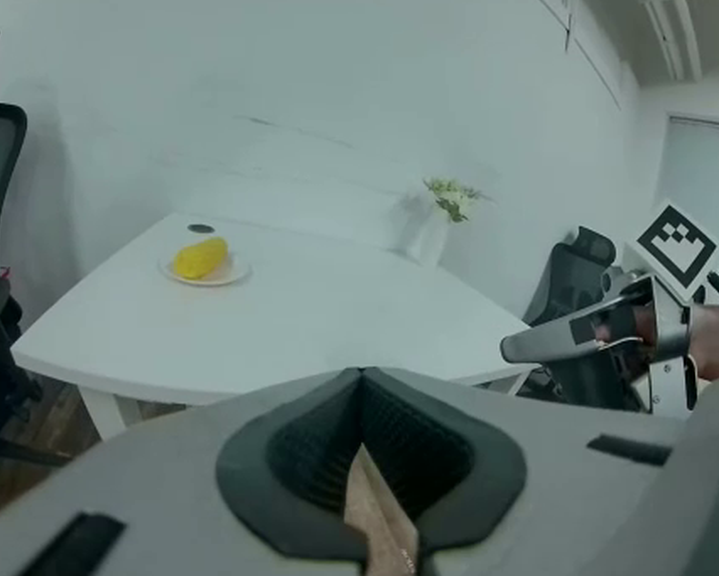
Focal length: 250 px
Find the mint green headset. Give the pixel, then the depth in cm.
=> No mint green headset in view
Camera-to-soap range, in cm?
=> Soap not visible
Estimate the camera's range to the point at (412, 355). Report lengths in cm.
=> 38.2
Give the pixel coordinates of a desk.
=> (321, 323)
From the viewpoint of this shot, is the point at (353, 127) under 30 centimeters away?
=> No
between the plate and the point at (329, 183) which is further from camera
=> point at (329, 183)
